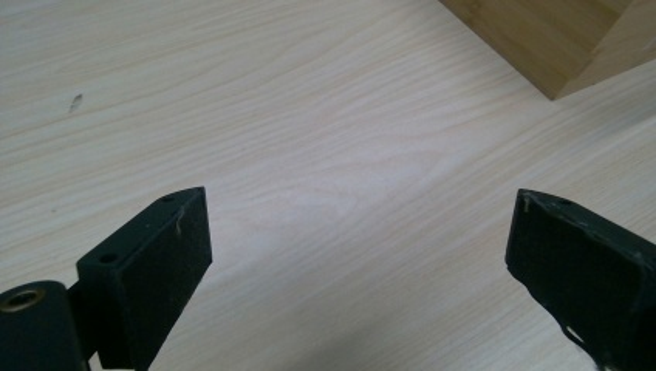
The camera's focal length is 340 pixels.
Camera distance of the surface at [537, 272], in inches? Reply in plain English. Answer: In camera coordinates, the surface at [537, 272] has a depth of 3.3 in.
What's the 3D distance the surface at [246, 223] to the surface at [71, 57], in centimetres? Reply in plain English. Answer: The distance separating the surface at [246, 223] and the surface at [71, 57] is roughly 19.8 cm.
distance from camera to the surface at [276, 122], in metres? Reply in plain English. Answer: The distance between the lens and the surface at [276, 122] is 0.212 m.
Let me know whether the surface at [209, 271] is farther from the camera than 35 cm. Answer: no
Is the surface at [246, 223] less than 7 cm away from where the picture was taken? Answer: no
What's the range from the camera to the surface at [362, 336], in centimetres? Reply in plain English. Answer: From the lens, the surface at [362, 336] is about 14.9 cm away.
